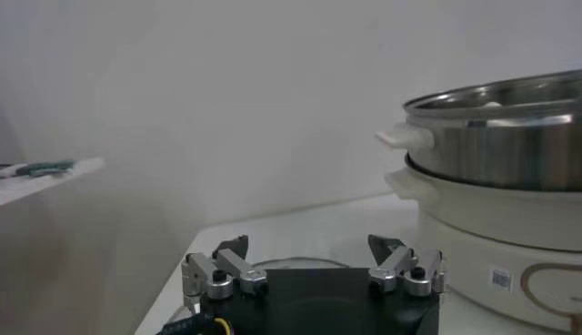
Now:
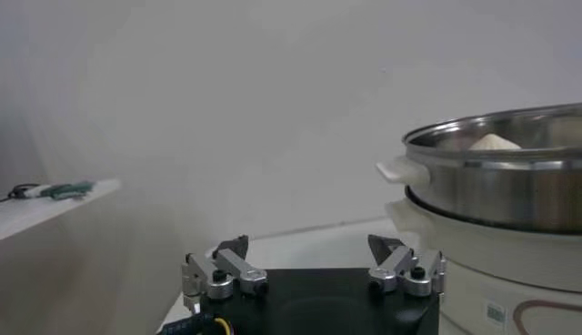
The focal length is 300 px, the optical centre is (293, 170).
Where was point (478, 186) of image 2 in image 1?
[485, 145]
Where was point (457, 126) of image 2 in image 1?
[458, 97]
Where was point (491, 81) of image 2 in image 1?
[488, 54]
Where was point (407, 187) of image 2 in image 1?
[407, 156]
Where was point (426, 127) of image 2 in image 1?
[428, 97]
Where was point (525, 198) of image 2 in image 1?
[535, 156]
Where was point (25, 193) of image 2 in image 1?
[1, 172]
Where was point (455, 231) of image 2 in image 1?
[458, 196]
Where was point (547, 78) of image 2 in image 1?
[544, 52]
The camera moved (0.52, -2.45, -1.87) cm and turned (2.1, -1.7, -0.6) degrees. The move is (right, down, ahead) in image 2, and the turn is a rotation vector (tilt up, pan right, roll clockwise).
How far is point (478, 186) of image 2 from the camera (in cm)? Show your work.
Same point in image 1: (485, 145)
Lens distortion: small
With the camera's turn undone = (485, 145) rotated by (-2.1, 1.7, 0.6) degrees = (498, 158)
Shift in y = 158 − 186 = -28 px
Pixels from centre = 158 − 170 = -12 px
Depth = (focal length × move down − pixels from centre × move ahead) ÷ shift = (300 × (-2.45) − (-12) × (-1.87)) ÷ (-28) = (-735 − 22.44) ÷ (-28) = -757.44 ÷ (-28) = 27.1 cm
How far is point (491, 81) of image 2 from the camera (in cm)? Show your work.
Same point in image 1: (488, 54)
Lens distortion: small
With the camera's turn undone = (488, 54) rotated by (-2.1, 1.7, 0.6) degrees = (499, 66)
Shift in y = 66 − 81 = -15 px
Pixels from centre = 66 − 170 = -104 px
Depth = (focal length × move down − pixels from centre × move ahead) ÷ shift = (300 × (-2.45) − (-104) × (-1.87)) ÷ (-15) = (-735 − 194.48) ÷ (-15) = -929.48 ÷ (-15) = 62.0 cm
